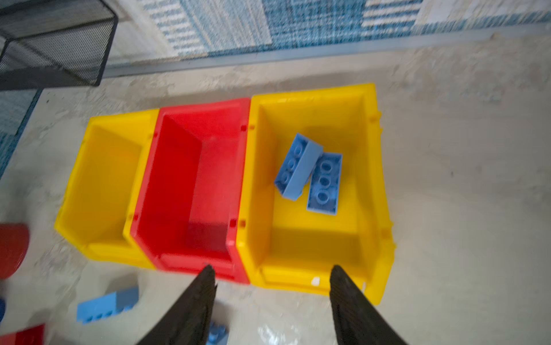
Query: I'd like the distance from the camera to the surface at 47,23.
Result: 35.7cm
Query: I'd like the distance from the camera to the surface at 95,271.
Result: 30.2cm
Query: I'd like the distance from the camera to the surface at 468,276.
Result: 18.6cm
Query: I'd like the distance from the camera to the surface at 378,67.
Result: 26.2cm
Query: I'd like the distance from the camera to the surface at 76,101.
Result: 43.9cm
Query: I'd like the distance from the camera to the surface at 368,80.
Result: 26.2cm
